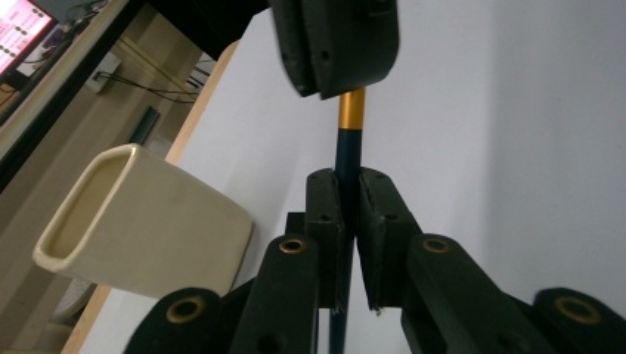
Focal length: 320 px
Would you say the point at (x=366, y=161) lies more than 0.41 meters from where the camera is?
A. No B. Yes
A. No
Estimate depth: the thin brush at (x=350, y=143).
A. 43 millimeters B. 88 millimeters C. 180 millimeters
B. 88 millimeters
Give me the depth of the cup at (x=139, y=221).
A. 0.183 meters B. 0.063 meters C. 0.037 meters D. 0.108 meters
A. 0.183 meters
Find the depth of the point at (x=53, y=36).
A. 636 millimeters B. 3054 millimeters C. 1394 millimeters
C. 1394 millimeters
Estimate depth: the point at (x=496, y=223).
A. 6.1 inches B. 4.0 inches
A. 6.1 inches
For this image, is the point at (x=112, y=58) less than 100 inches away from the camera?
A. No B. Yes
B. Yes
